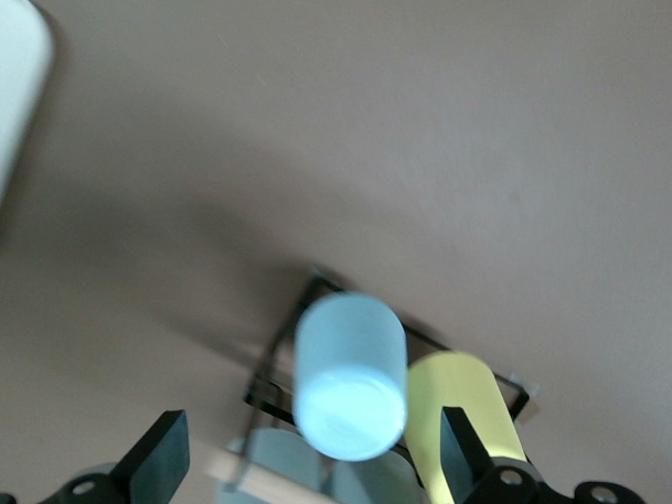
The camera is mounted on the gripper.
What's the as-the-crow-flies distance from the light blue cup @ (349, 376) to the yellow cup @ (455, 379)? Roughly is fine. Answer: Approximately 10 centimeters.
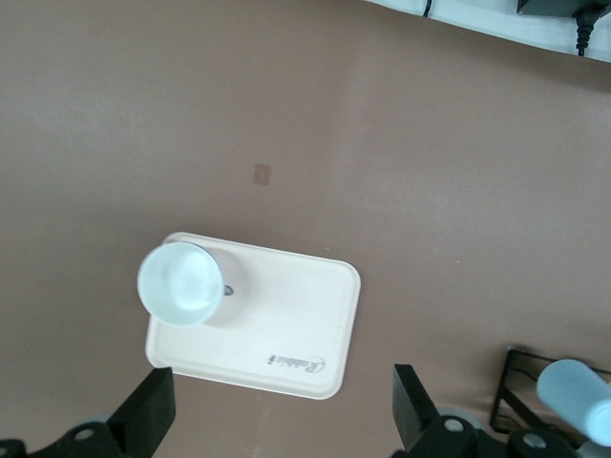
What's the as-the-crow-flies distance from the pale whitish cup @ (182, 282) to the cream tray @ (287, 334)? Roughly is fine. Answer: Approximately 18 centimeters.
